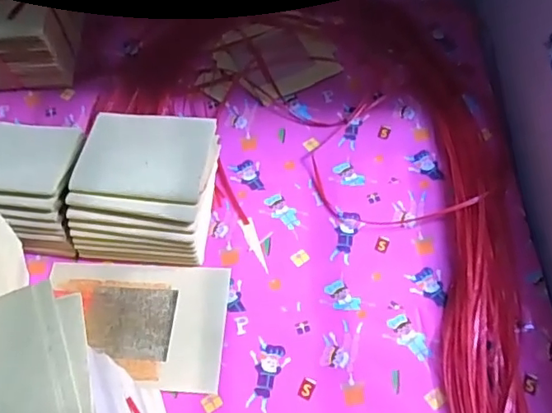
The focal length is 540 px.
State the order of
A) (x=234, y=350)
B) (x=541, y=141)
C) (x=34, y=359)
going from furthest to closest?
1. (x=541, y=141)
2. (x=234, y=350)
3. (x=34, y=359)

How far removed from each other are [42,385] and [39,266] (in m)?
0.38

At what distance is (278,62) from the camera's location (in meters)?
0.83

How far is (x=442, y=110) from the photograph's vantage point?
78.2 cm

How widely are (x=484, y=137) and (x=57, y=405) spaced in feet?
2.08

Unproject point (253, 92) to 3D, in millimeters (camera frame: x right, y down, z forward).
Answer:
(-34, -173, 818)

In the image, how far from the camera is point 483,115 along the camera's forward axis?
30.82 inches

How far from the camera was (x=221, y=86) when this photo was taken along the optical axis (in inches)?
32.52

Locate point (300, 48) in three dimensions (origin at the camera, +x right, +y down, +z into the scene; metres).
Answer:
(0.038, -0.248, 0.845)

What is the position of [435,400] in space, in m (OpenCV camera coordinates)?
(0.177, 0.215, 0.599)

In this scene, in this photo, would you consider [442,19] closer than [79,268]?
No

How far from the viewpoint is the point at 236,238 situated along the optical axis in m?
0.71

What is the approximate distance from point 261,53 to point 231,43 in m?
0.06

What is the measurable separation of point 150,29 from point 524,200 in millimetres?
631

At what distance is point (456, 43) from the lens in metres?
0.86

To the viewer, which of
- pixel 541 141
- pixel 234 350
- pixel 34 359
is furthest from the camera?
pixel 541 141

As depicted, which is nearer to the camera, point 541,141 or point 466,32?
point 541,141

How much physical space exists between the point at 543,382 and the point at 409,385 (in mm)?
147

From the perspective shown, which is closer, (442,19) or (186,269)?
(186,269)

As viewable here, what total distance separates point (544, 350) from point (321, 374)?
258 millimetres

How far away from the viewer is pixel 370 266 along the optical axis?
68.4cm

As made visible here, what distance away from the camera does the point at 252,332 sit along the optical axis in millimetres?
643

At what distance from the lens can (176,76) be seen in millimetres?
836
